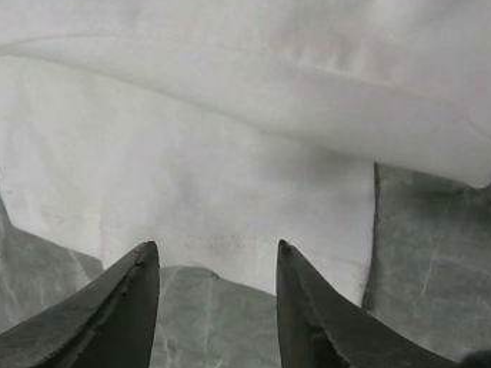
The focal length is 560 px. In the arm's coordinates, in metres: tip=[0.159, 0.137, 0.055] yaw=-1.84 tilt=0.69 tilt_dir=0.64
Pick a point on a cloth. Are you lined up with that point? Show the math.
Cloth: pixel (193, 33)
Where the gripper would land if lowered vertically: (297, 190)
Gap right in the image ≈ -0.025 m
Gap up in the image ≈ 0.051 m
Image right, in the arm's axes = (cos(yaw), sin(yaw)) = (cos(-1.84), sin(-1.84)) = (-0.266, -0.964)
Image up, in the arm's axes = (-sin(yaw), cos(yaw)) = (0.964, -0.266)
Move = gap right * image right + gap up * image up = -0.025 * (-0.266, -0.964) + 0.051 * (0.964, -0.266) = (0.056, 0.011) m
Target = tip + move = (0.159, 0.137) + (0.056, 0.011) = (0.215, 0.148) m
Length of the move = sqrt(0.056^2 + 0.011^2) = 0.057 m
Lined up (within 0.02 m)? 0.057 >= 0.02, so no
